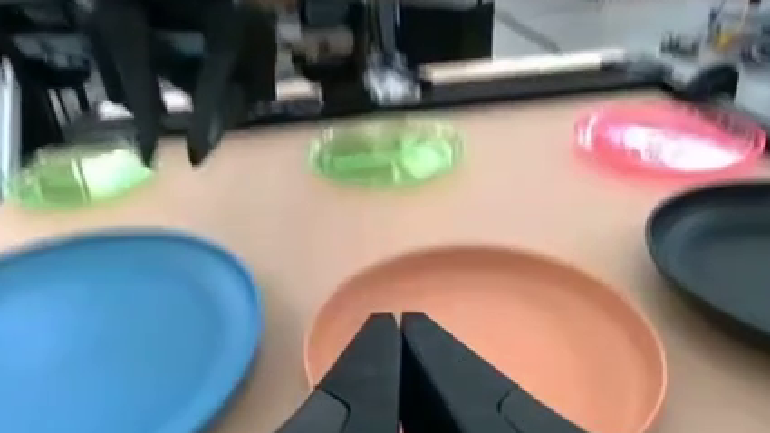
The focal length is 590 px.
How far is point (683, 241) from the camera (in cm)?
40.1
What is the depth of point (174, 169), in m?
0.608
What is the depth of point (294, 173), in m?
0.576
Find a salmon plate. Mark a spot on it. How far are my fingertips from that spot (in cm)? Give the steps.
Where the fingertips would meet: at (398, 357), depth: about 10.9 cm
Salmon plate: at (519, 336), depth: about 35.1 cm
Forward = object depth - fingertip depth = 35.1 - 10.9 = 24.2 cm
Right of the fingertips: about 9.5 cm
Down from the fingertips: about 2.9 cm
Distance = sqrt(forward^2 + right^2 + down^2) = sqrt(24.2^2 + 9.5^2 + 2.9^2) = 26.2 cm
